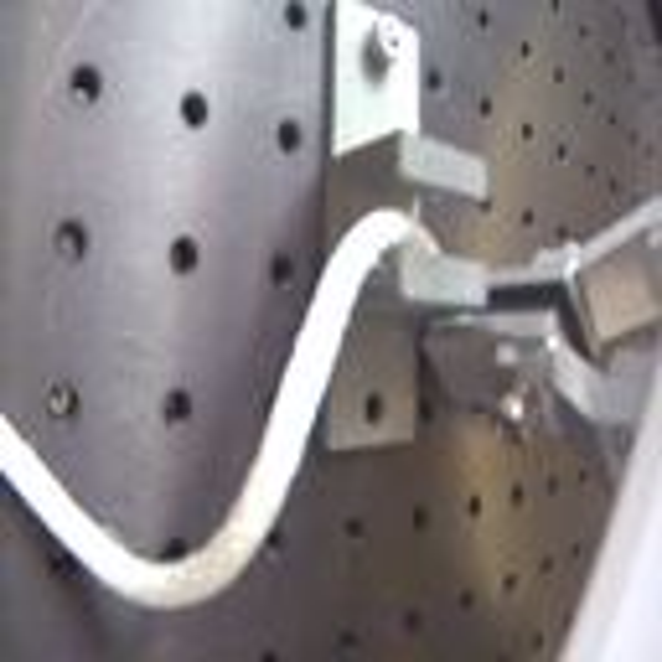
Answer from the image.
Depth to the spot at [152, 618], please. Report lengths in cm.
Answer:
That's 11.0 cm.
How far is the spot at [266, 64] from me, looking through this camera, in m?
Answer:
Approximately 0.125 m.
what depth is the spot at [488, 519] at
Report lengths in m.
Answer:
Depth: 0.177 m.
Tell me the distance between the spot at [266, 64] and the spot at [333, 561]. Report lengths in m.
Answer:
About 0.096 m.
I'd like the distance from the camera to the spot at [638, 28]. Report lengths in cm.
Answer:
I'd say 26.1 cm.
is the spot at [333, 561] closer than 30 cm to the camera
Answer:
yes
